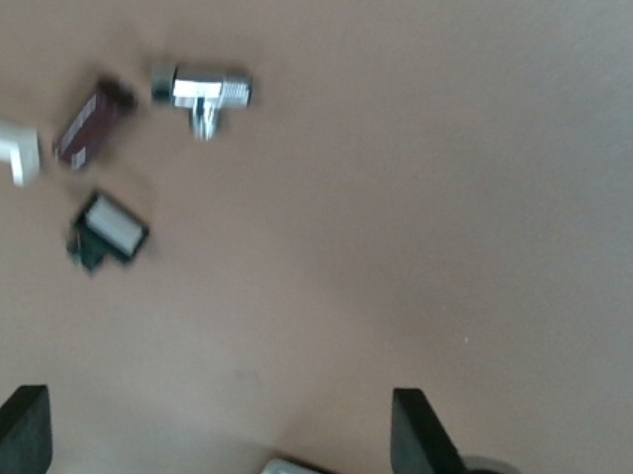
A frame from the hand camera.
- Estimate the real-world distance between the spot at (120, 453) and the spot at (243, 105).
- Roughly 42.2 cm.
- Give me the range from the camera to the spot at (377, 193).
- Close to 38.1 cm.
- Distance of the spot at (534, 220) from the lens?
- Depth: 38.4 cm.
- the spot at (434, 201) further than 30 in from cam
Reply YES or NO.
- NO.
